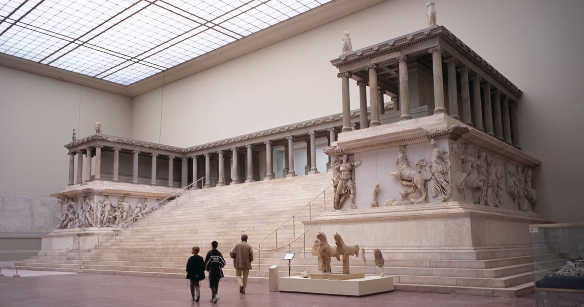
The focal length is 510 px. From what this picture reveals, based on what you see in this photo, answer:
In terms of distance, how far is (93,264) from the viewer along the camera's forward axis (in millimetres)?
24859

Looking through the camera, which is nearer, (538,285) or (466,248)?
(538,285)

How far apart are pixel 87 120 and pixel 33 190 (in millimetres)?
8080

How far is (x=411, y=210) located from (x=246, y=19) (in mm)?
23751

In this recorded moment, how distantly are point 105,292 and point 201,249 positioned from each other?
861 centimetres

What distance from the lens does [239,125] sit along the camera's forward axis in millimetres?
40000

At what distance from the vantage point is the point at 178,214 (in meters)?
30.0

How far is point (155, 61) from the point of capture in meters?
42.6

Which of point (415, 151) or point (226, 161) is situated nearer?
point (415, 151)

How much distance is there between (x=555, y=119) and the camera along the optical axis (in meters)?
24.2

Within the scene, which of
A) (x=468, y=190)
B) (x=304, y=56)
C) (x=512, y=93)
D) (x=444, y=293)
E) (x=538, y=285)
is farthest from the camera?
(x=304, y=56)

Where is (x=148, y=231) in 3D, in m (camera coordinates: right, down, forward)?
(-7.76, 4.20, 27.78)

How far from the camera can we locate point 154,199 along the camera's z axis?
3491cm

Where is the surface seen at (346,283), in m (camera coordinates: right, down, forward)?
(1.29, 3.06, 12.12)

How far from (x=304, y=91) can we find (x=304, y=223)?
18792 millimetres

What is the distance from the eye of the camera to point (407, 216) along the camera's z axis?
50.6 feet

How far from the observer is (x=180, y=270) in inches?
760

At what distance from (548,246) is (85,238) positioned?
2695 centimetres

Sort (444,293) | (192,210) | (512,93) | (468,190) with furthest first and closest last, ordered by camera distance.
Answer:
(192,210)
(512,93)
(468,190)
(444,293)

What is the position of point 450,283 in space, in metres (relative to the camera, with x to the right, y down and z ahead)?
(4.04, 3.29, 13.03)

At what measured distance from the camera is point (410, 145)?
1659 cm

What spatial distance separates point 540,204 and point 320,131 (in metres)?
13.0

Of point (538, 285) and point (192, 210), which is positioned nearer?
point (538, 285)
